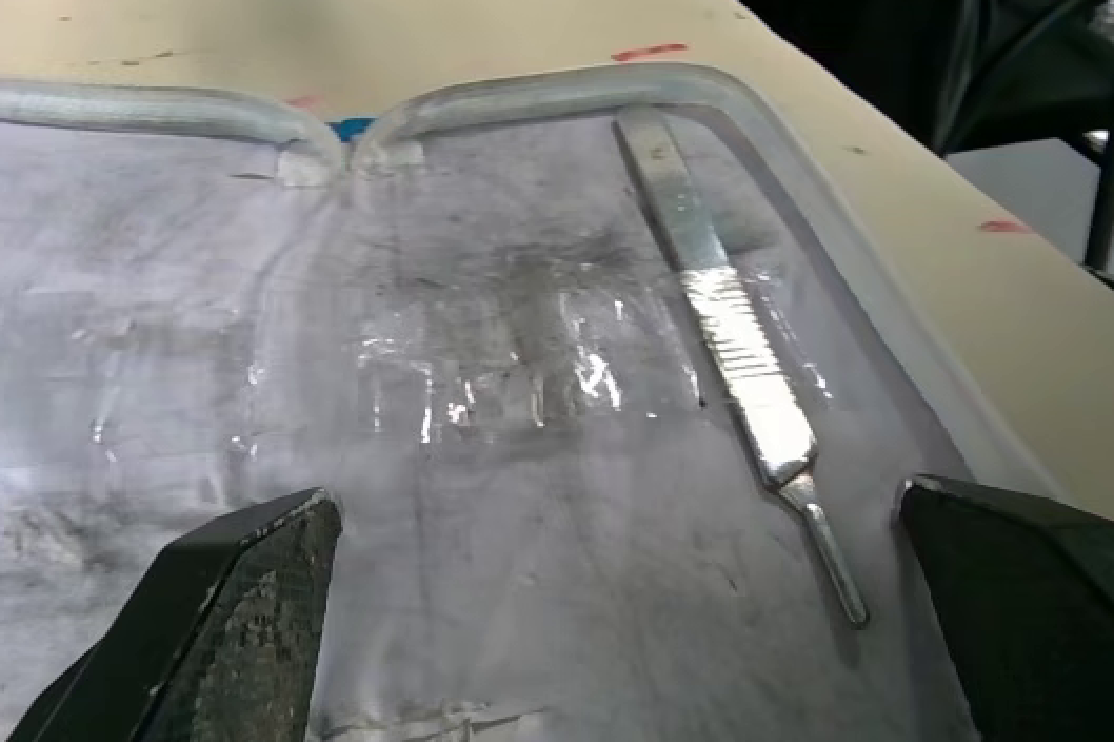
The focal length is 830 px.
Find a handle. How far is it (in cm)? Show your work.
Location: (799, 492)
Opposite edges: (792, 478), (866, 625)
Size in the image = √((866 − 792)² + (625 − 478)²) = 165 px
Actual size ≈ 2.0 cm
Depth = focal length × actual size / size in the image = 830 × 2.0 / 165 = 10.1 cm
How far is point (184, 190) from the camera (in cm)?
14.5
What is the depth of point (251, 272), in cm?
13.0
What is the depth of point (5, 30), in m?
0.22
